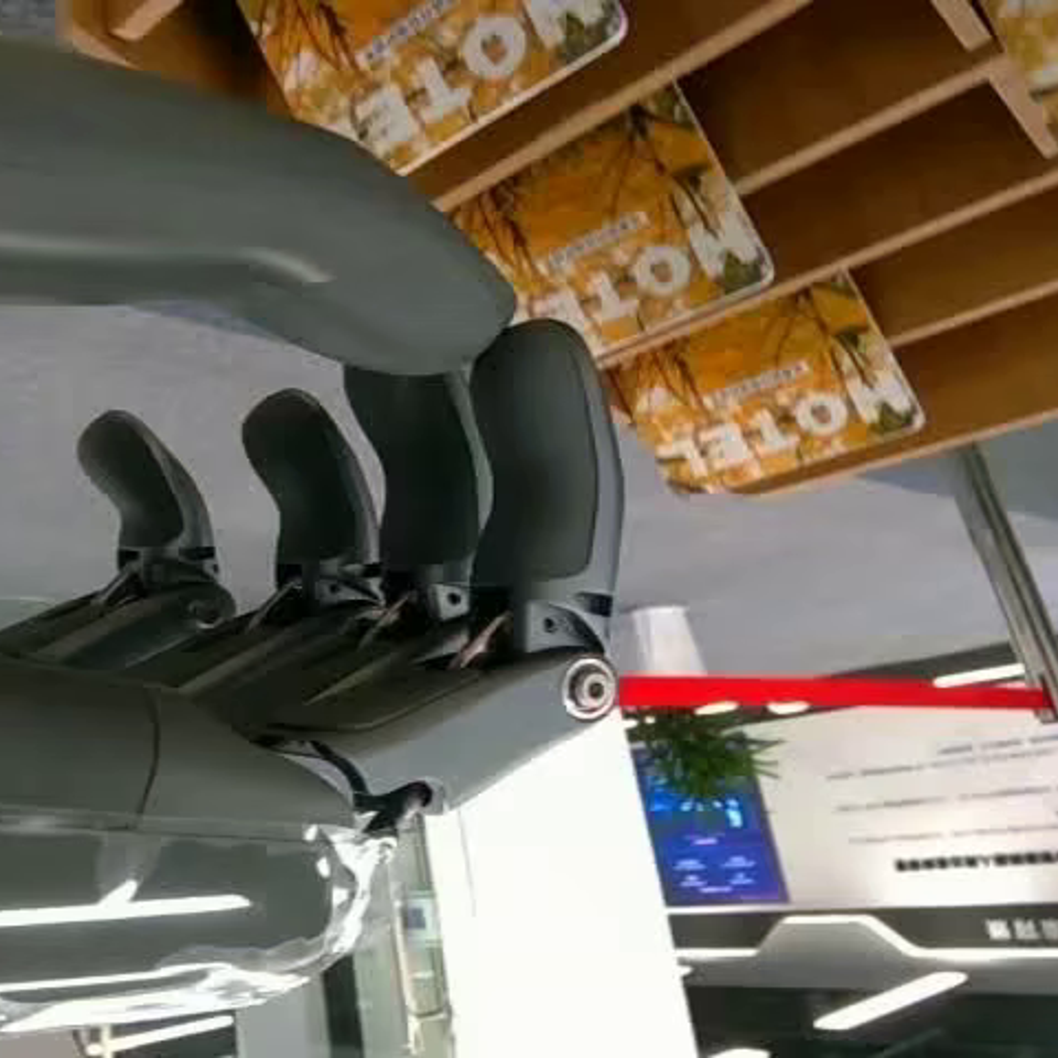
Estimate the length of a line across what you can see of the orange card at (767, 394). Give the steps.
Real size ≈ 5.8 cm
Edges: (646, 442), (888, 348)
Size in the image = √((888 − 646)² + (442 − 348)²) = 260 px
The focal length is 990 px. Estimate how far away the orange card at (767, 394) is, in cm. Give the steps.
Distance from the camera = focal length × real size ÷ size in the image = 990 × 5.8 ÷ 260 = 22.1 cm
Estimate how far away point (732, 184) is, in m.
0.184
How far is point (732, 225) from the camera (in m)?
0.183
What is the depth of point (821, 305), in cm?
21.9
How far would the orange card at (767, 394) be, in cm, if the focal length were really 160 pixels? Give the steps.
Distance from the camera = focal length × real size ÷ size in the image = 160 × 5.8 ÷ 260 = 3.6 cm
